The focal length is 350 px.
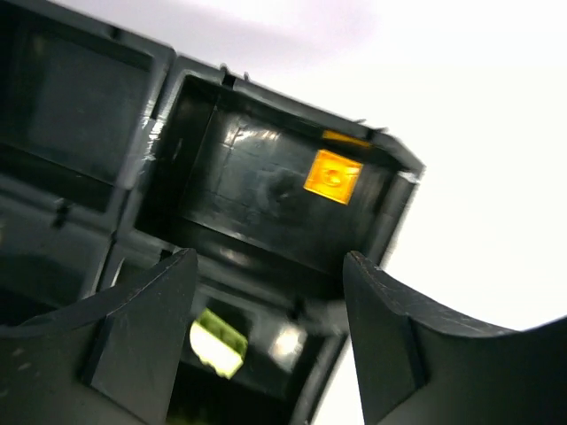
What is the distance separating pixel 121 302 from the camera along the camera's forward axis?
87 mm

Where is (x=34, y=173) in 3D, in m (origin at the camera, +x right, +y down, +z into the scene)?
(-0.180, -0.033, 0.252)

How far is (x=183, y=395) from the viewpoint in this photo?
0.876 ft

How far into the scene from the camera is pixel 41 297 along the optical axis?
0.303 meters

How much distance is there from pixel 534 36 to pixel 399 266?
0.206 metres

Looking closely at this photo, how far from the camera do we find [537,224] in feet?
0.922

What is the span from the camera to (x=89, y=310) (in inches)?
3.20

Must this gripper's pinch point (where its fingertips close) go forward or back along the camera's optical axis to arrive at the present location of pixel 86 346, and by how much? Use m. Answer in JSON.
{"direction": "back", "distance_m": 0.083}

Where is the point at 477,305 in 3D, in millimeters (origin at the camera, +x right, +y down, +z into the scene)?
(167, 74, 291)

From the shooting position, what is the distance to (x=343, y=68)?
0.273 m

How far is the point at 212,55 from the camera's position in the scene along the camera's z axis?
27.6cm

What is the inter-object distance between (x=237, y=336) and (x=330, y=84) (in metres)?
0.222

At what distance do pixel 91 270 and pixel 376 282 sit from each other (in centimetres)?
18.8

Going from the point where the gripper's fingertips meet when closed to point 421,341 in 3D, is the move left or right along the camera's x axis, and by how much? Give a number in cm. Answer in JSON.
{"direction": "right", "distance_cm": 3.2}

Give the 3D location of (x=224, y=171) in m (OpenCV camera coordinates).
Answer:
(-0.045, -0.038, 0.285)

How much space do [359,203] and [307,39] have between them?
0.447ft

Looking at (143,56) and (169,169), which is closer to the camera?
(143,56)

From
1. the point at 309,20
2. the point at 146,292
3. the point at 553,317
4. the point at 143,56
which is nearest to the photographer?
the point at 146,292

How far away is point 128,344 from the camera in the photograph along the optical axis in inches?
3.32

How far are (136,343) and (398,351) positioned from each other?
0.065 metres

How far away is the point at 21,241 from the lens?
0.981 feet

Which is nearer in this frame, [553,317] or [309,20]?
[309,20]

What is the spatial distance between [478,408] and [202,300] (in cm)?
26.9

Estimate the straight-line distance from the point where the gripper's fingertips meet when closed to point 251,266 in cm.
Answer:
9.3

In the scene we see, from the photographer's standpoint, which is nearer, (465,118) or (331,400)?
(465,118)

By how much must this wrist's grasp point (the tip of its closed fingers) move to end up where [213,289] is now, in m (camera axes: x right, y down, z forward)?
(-0.036, 0.028, 0.068)

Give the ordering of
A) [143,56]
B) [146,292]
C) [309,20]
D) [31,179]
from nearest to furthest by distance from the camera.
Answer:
[146,292] < [143,56] < [31,179] < [309,20]
